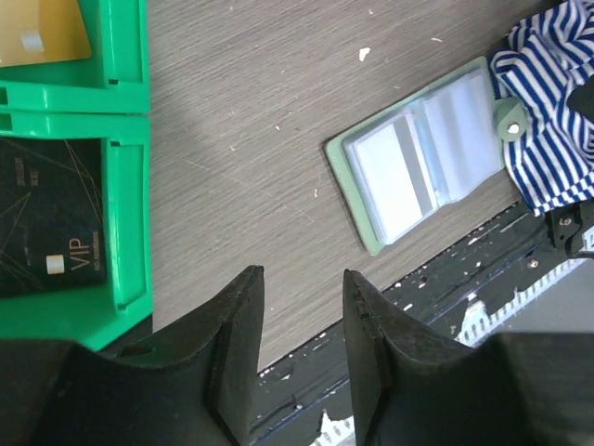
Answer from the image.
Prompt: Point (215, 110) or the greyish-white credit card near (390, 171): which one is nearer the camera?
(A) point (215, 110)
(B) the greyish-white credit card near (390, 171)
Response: A

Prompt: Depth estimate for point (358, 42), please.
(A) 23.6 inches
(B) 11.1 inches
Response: B

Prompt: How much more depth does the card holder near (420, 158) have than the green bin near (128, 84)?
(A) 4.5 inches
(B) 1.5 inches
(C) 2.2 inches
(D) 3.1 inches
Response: A

